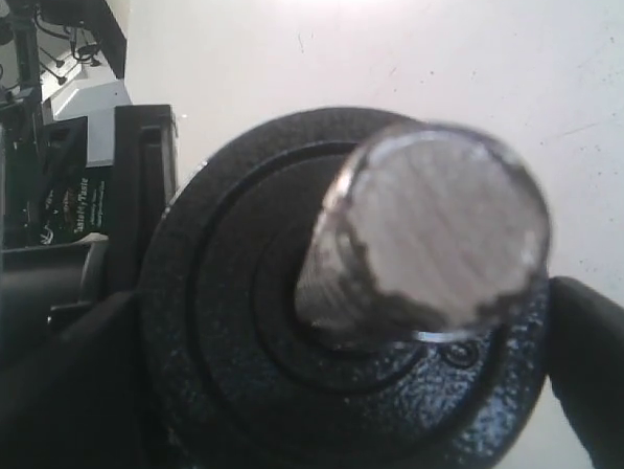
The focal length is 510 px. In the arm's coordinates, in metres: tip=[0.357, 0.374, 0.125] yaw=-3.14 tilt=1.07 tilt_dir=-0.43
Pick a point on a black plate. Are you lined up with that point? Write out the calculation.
Black plate: at (262, 399)
Where the gripper would land if lowered straight down: (617, 310)
Error right in the image ≈ 0.015 m (measured parallel to the ground, though from here the point appears left of the landing spot)
Error up in the image ≈ -0.003 m
Image right, in the arm's axes = (cos(yaw), sin(yaw)) = (cos(-3.14), sin(-3.14)) = (-1.000, -0.002)
Image up, in the arm's axes = (-sin(yaw), cos(yaw)) = (0.002, -1.000)
Move = error right · image right + error up · image up = 0.015 · (-1.000, -0.002) + (-0.003) · (0.002, -1.000) = (-0.015, 0.003) m
Goal = tip + move = (0.357, 0.374) + (-0.015, 0.003) = (0.342, 0.377) m
Distance to move = √((-0.015)² + 0.003²) = 0.015 m
Lined up (within 0.02 m)? 0.015 < 0.02, so yes
